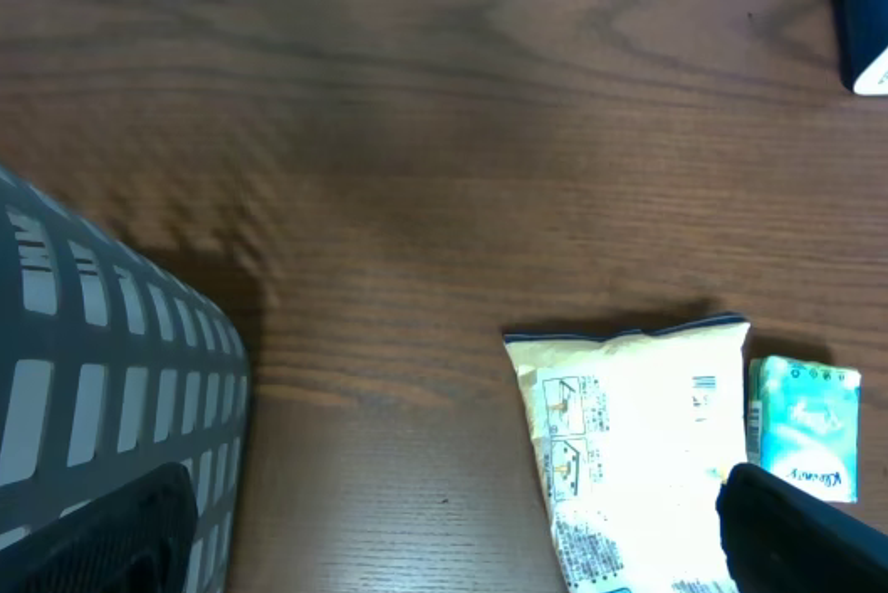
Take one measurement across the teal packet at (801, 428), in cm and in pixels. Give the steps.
True size ≈ 5.6 cm
Opposite edges: (747, 427), (856, 430)
Size in pixels = √((856 - 747)² + (430 - 427)²) = 109 px
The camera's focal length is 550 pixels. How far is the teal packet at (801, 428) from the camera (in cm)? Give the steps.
Depth = focal length · true size / size in pixels = 550 · 5.6 / 109 = 28.3 cm
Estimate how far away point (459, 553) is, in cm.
31.3
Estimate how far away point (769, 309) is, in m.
0.334
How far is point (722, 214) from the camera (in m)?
0.343
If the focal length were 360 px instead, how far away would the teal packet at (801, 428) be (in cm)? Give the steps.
Depth = focal length · true size / size in pixels = 360 · 5.6 / 109 = 18.5 cm
